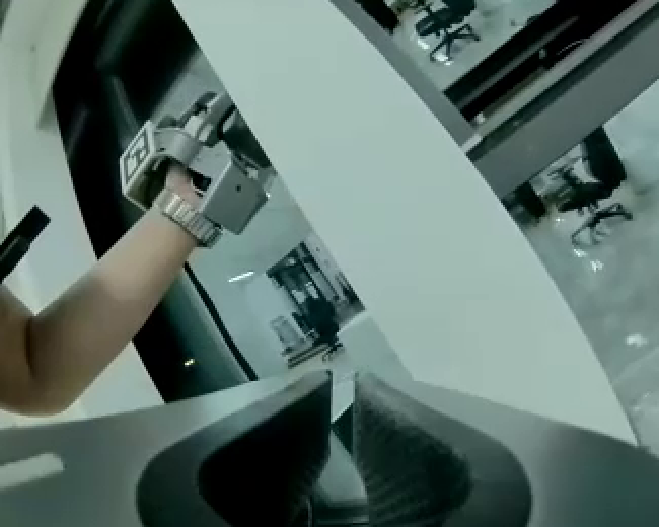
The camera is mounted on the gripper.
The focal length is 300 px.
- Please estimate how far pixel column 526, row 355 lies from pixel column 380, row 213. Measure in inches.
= 3.9
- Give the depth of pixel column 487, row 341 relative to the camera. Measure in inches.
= 5.3
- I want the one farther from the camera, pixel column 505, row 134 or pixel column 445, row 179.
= pixel column 505, row 134
